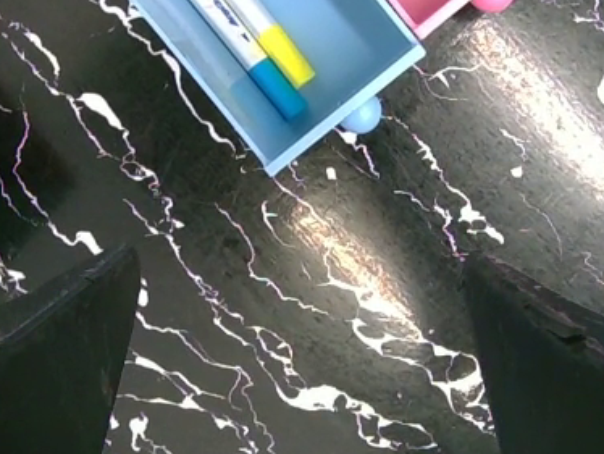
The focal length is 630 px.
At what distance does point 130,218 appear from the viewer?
33.4 cm

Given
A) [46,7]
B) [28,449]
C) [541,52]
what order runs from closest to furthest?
[28,449], [541,52], [46,7]

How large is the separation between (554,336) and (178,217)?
10.05 inches

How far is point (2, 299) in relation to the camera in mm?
354

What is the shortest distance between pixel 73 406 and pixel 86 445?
1.2 centimetres

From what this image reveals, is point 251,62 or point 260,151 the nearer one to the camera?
point 260,151

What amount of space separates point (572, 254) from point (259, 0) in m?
0.196

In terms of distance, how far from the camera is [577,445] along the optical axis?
9.1cm

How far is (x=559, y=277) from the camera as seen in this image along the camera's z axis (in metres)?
0.314

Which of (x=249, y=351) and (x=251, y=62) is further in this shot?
(x=249, y=351)

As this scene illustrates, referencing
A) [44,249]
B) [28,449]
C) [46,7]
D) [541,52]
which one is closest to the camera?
[28,449]

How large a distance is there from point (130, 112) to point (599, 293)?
25.4cm

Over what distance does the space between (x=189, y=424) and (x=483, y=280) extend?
26.3 cm

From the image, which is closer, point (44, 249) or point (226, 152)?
point (226, 152)

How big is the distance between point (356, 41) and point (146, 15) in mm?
102

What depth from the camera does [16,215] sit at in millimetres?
341

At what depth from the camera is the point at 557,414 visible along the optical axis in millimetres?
98

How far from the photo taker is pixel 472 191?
0.309 meters

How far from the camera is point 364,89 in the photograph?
8.91 inches

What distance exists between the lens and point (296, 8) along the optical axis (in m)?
0.292

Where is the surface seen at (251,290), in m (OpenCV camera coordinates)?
(-0.027, 0.033, 0.335)

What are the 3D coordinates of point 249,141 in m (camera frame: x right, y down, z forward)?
(-0.020, -0.033, 0.243)

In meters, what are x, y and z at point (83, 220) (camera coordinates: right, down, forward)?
(-0.116, -0.004, 0.337)
